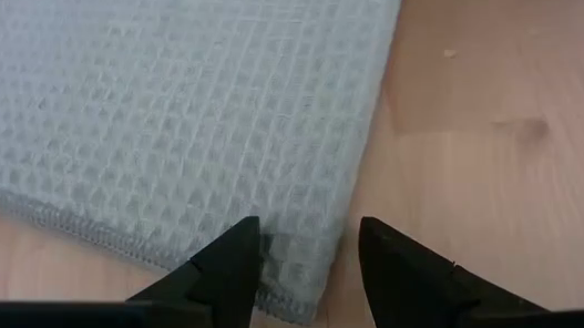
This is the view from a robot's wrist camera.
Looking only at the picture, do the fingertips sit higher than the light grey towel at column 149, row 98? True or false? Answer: False.
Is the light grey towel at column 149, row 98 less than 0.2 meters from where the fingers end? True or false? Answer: True.
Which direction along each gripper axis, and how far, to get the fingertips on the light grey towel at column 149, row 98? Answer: 0.059 meters to the left, then 0.036 meters up, then 0.038 meters forward.
